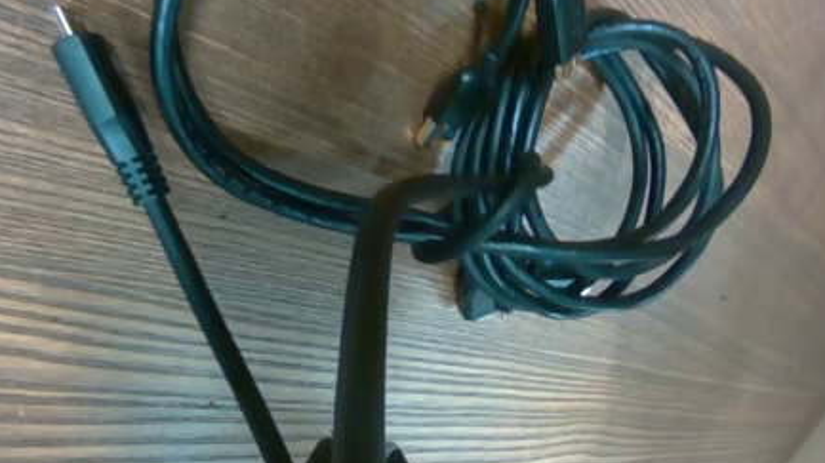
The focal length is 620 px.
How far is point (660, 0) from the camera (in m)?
0.240
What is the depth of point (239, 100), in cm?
16.7
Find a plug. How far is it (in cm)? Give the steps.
Position in the image: (84, 58)
Edge pixels: (59, 7), (156, 199)
Span in the image = sqrt((156 - 59)^2 + (199 - 7)^2) = 215 px
Real span ≈ 4.9 cm
Distance = focal length * real span / span in the image = 620 * 4.9 / 215 = 14.1 cm
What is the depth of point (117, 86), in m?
0.146
